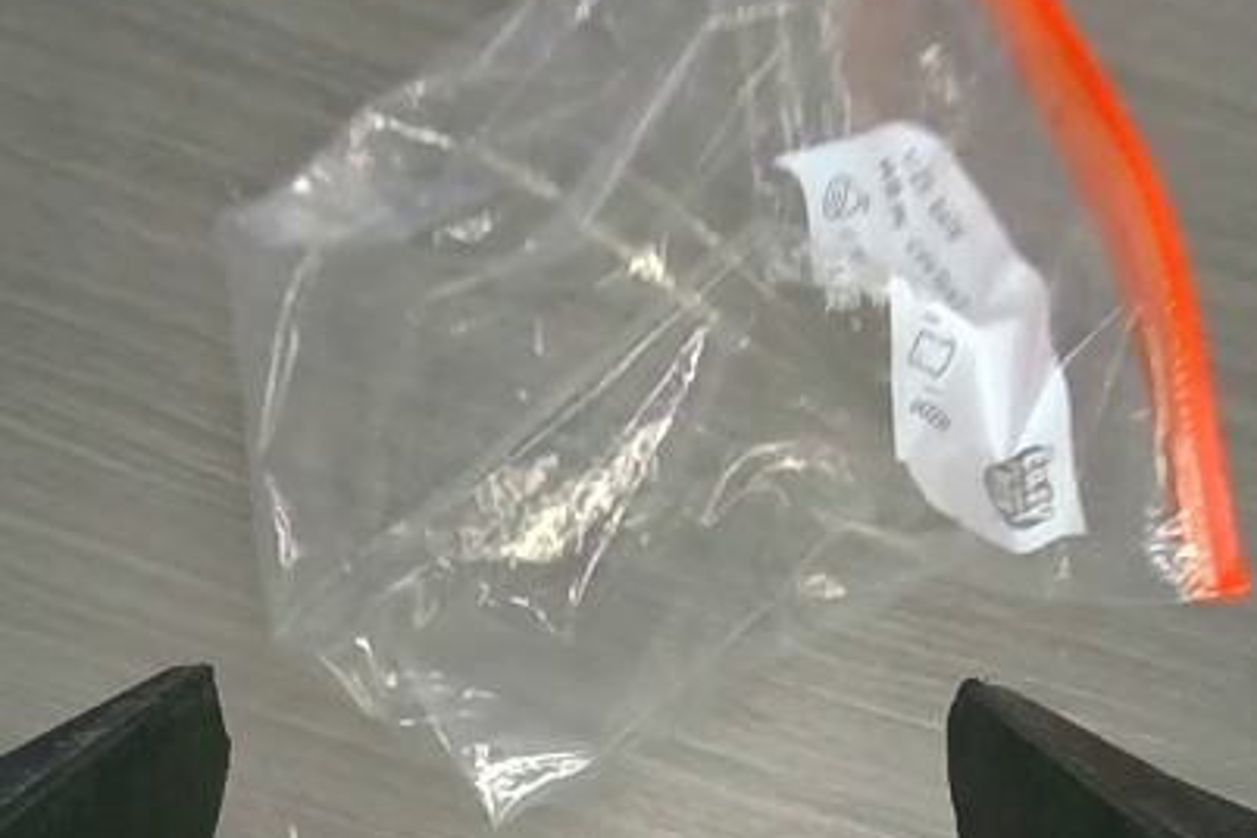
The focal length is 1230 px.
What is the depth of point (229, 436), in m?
0.365
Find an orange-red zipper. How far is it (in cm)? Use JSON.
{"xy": [1083, 111], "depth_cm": 29.6}
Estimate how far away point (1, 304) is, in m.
0.365
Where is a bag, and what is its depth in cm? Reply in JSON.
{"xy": [742, 304], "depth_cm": 36.1}
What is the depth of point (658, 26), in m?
0.359
